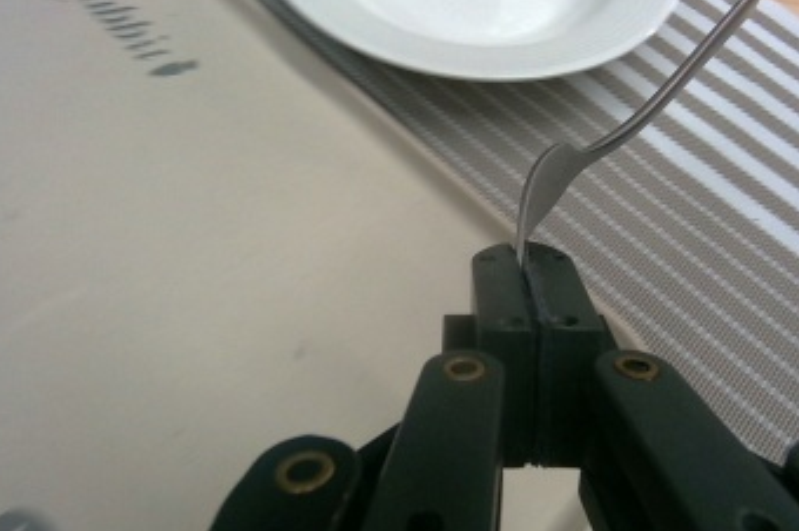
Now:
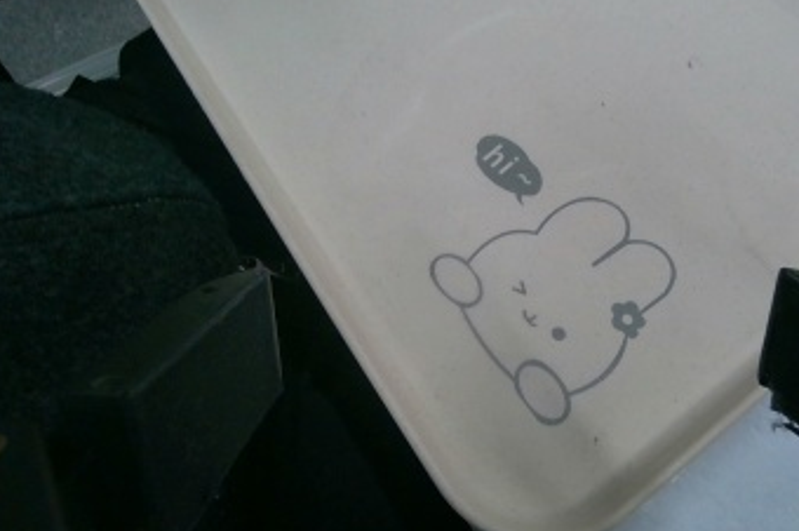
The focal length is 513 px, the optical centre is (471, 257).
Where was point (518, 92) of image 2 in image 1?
[71, 421]
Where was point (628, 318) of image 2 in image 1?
out of view
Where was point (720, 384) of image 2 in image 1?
out of view
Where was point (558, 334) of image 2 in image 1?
out of view
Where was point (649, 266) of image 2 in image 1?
out of view
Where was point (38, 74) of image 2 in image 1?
out of view
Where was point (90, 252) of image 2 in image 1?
out of view
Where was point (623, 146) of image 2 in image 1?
[200, 493]
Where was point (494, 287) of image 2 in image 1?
out of view
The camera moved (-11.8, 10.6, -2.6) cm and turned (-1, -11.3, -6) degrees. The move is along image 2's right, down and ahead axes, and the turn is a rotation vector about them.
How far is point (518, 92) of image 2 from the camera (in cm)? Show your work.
Match in image 1: (71, 421)
Lens distortion: small
Corrected for the turn = (71, 421) rotated by (1, 11.3, 6) degrees = (203, 360)
Parallax in x = 203 - 518 = -315 px
Pixels from centre = 203 - 471 = -268 px
Depth = (focal length · move right - pixels from centre · move ahead) / parallax = (513 · (-11.8) - (-268) · (-2.6)) / (-315) = (-6053.4 - 696.8) / (-315) = -6750.2 / (-315) = 21.4 cm
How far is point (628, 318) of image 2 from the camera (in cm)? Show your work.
Match in image 1: out of view, so can't triangulate
Estimated depth ≈ 17.0 cm
